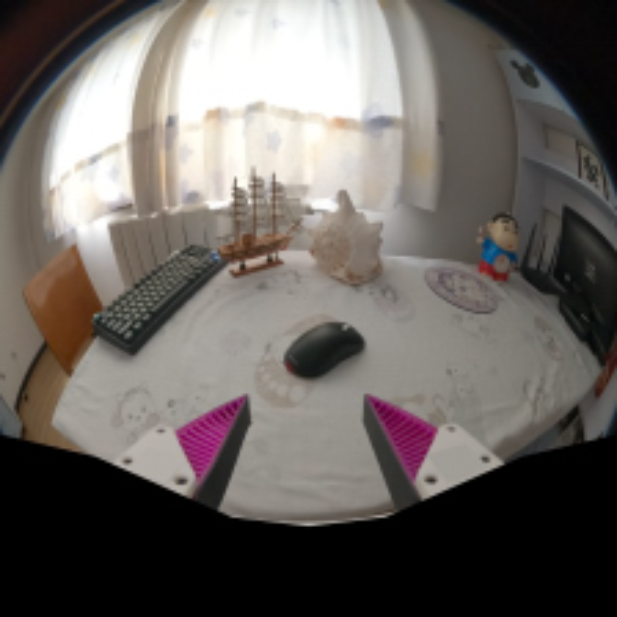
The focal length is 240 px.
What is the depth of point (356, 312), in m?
0.441
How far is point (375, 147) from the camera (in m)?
0.588
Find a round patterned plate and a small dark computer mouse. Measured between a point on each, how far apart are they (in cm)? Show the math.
Round patterned plate: at (464, 290), depth ≈ 52.9 cm
Small dark computer mouse: at (323, 348), depth ≈ 32.8 cm
Offset in the image plane ≈ 39.4 cm
Depth offset = 52.9 - 32.8 = 20.1 cm
Distance = √(offset in the image plane² + depth offset²) = √(39.4² + 20.1²) = 44.2 cm
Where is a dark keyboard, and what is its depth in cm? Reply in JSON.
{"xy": [141, 309], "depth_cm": 35.0}
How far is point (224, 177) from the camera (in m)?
0.671
